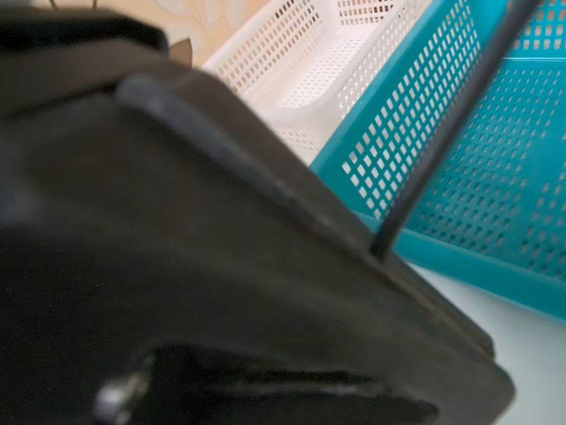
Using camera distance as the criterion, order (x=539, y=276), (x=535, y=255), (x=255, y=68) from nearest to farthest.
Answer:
(x=539, y=276), (x=535, y=255), (x=255, y=68)

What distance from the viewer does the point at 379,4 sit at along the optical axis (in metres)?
0.518

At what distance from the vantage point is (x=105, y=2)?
1.845ft

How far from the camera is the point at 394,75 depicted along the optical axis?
11.07 inches

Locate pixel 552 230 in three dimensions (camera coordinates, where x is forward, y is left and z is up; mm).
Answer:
(230, -214, -14)

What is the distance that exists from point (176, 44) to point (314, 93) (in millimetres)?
278

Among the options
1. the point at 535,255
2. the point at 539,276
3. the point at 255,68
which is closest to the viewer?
the point at 539,276

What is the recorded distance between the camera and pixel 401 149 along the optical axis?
299mm

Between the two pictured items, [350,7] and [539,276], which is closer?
[539,276]

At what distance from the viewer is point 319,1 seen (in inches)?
22.61

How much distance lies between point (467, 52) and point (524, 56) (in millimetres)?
72

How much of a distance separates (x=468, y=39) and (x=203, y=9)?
482 mm

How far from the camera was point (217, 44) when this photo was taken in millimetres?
669

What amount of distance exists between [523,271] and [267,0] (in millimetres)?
715

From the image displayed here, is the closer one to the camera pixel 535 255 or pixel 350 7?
pixel 535 255

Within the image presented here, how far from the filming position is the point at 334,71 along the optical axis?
0.530 m

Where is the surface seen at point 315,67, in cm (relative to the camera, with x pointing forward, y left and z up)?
(56.4, -5.9, 23.0)

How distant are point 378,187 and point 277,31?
0.374m

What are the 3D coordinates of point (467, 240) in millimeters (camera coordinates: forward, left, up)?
(263, -159, -23)

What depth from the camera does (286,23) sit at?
1.816 feet

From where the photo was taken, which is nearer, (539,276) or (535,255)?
(539,276)

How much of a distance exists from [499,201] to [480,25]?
21.3cm

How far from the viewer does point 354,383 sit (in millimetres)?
62
